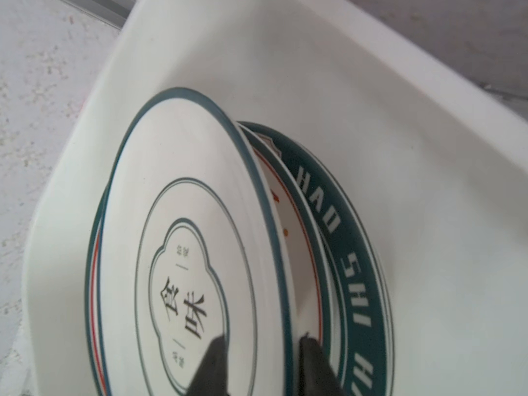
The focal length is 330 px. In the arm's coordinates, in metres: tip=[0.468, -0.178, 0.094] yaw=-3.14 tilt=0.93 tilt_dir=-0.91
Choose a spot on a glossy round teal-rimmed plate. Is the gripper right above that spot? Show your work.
Glossy round teal-rimmed plate: pixel (188, 274)
Going straight down, the gripper lands at: (280, 353)
Error right in the image ≈ -0.062 m
Error up in the image ≈ 0.019 m
Image right, in the arm's axes = (cos(yaw), sin(yaw)) = (cos(-3.14), sin(-3.14)) = (-1.000, -0.002)
Image up, in the arm's axes = (-sin(yaw), cos(yaw)) = (0.002, -1.000)
Move = error right × image right + error up × image up = -0.062 × (-1.000, -0.002) + 0.019 × (0.002, -1.000) = (0.062, -0.019) m
New position = tip + move = (0.468, -0.178) + (0.062, -0.019) = (0.530, -0.197) m
Length of the move = √(0.062² + (-0.019)²) = 0.065 m
Lined up (within 0.02 m)? 0.065 ≥ 0.02, so no
